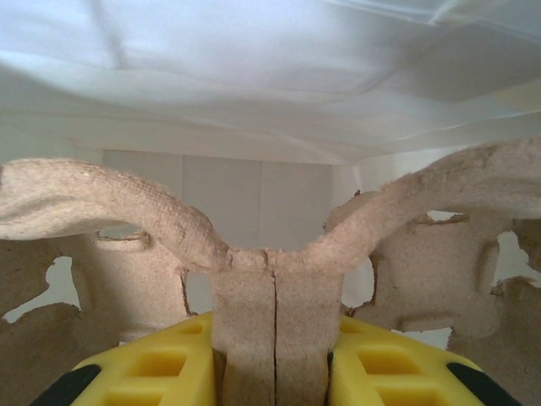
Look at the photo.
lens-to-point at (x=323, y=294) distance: 6.4 centimetres
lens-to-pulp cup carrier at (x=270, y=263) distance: 6.2 centimetres
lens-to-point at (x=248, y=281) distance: 6.3 centimetres
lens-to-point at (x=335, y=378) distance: 6.6 centimetres
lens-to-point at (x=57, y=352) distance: 10.6 centimetres
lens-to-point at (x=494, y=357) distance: 10.3 centimetres
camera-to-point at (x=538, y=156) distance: 6.6 centimetres
